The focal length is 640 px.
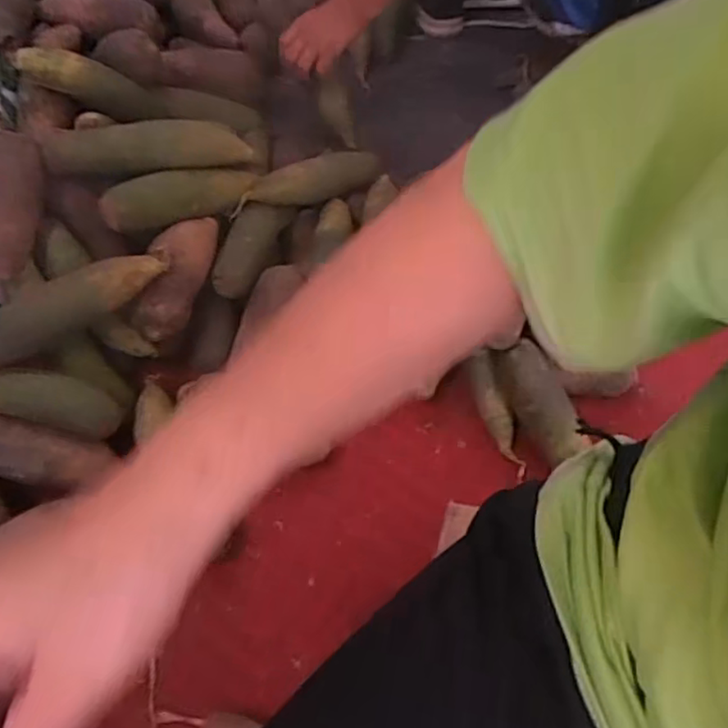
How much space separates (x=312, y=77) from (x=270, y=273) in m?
0.39

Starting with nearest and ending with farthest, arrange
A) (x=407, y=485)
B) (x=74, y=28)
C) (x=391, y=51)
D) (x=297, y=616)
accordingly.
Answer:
(x=297, y=616) < (x=407, y=485) < (x=74, y=28) < (x=391, y=51)

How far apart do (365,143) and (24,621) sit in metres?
0.94

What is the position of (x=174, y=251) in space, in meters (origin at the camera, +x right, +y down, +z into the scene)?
(-0.205, -0.122, 0.691)

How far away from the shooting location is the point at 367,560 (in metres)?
0.68

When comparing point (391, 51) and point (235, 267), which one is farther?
point (391, 51)

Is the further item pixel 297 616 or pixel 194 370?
pixel 194 370

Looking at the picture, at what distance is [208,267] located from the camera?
71.5 centimetres

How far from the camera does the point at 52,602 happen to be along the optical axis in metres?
0.21

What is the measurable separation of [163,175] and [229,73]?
1.085ft

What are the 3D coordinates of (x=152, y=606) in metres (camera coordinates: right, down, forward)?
(-0.073, 0.083, 0.220)

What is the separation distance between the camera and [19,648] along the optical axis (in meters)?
0.21

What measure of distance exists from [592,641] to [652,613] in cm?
4.2

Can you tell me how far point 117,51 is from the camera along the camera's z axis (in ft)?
2.69

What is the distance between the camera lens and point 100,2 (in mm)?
948

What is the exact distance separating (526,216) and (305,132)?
2.735 feet

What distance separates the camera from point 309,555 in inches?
25.99

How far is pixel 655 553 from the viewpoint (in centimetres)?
25.7

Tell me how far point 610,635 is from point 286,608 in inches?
16.60

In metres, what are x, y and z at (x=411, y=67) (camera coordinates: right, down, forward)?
(0.087, -0.539, 1.165)

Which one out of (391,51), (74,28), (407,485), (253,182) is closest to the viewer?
(407,485)

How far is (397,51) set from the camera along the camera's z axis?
1.17m

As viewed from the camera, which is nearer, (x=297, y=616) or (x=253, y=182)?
(x=297, y=616)
